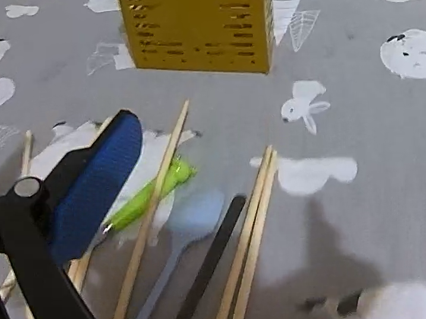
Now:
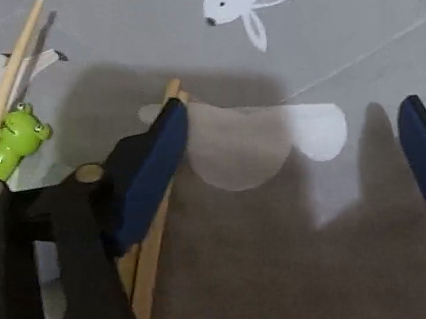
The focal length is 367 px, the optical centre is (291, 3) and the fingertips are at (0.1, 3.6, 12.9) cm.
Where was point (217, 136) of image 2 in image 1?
[292, 171]
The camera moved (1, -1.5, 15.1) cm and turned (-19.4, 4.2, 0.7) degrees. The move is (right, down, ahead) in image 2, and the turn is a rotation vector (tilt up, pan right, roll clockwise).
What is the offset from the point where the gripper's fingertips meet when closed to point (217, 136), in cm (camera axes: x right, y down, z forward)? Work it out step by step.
Same point in image 1: (292, 171)
Lens distortion: too large to triangulate
Depth by eye ≈ 12.8 cm
Right of the camera ≈ -2.7 cm
Down from the camera ≈ 5.0 cm
Offset = (right, down, depth) − fingertips = (-2.7, 5.0, 12.8) − (0.1, 3.6, 12.9) = (-2.8, 1.4, -0.1) cm
Would the fingertips close on that exact spot? maybe
